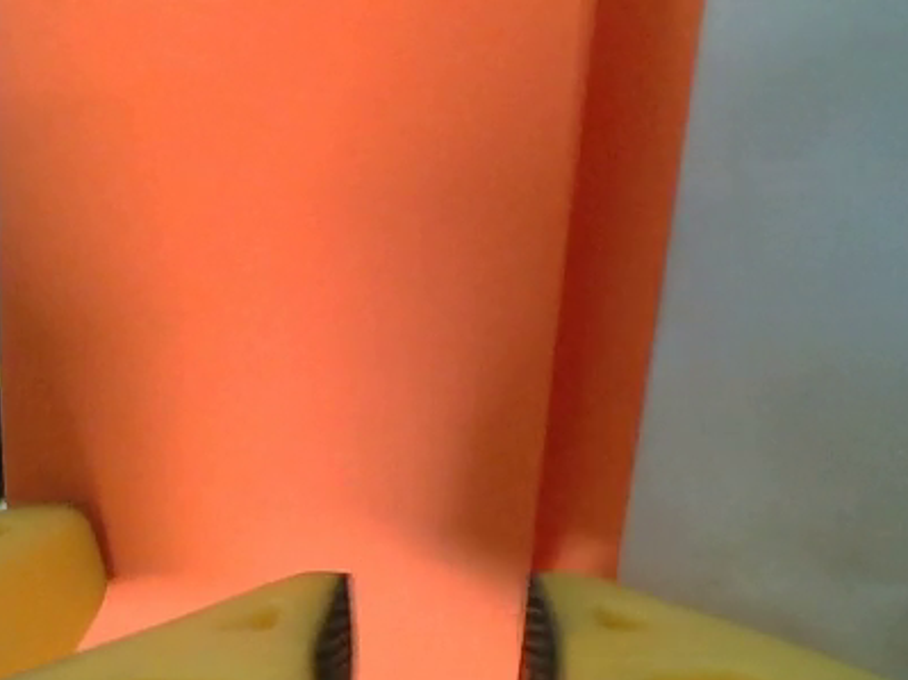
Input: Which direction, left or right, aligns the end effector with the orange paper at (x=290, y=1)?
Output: Left
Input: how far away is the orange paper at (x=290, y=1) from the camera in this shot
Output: 9.1 centimetres
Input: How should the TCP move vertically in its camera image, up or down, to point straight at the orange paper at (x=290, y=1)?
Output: Up
